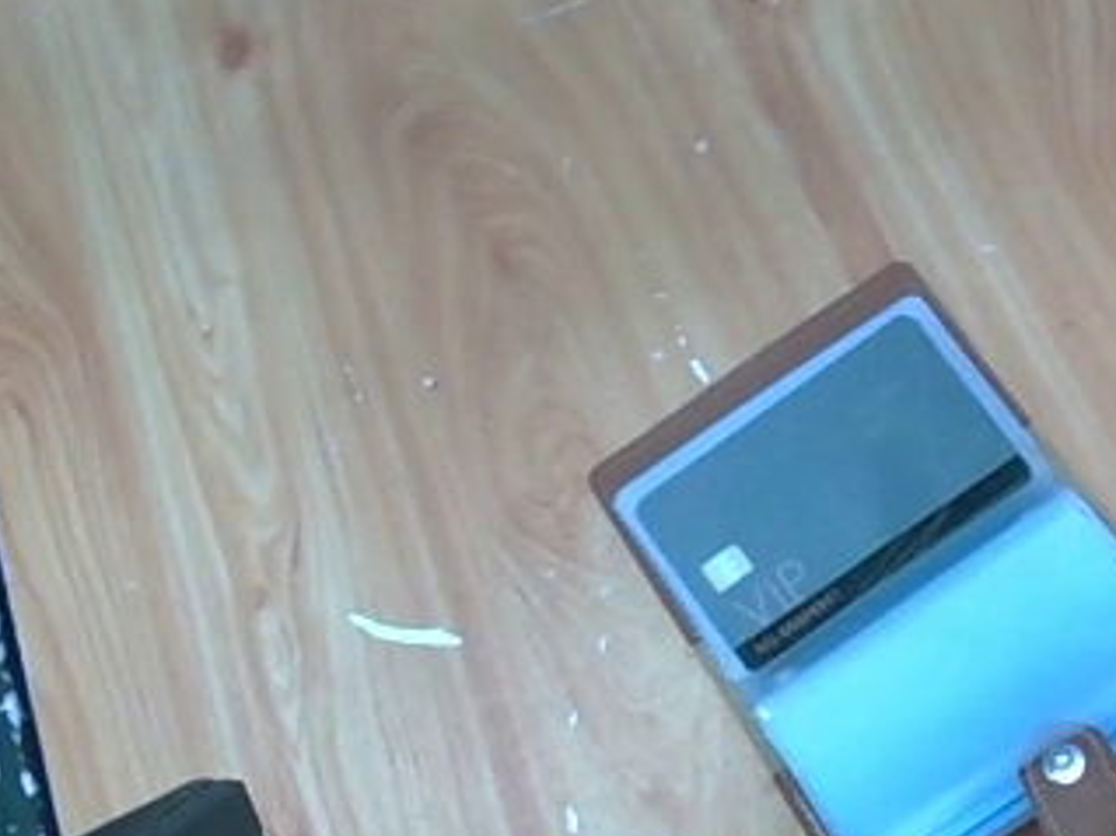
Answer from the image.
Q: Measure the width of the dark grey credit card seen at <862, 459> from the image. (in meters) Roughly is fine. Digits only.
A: 0.06
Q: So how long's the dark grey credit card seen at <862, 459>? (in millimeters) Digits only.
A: 90
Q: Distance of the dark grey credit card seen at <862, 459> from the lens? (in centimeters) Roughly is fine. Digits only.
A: 38
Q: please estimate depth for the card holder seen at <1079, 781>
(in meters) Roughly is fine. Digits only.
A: 0.33
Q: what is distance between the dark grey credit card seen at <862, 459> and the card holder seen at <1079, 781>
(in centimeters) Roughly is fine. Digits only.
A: 10
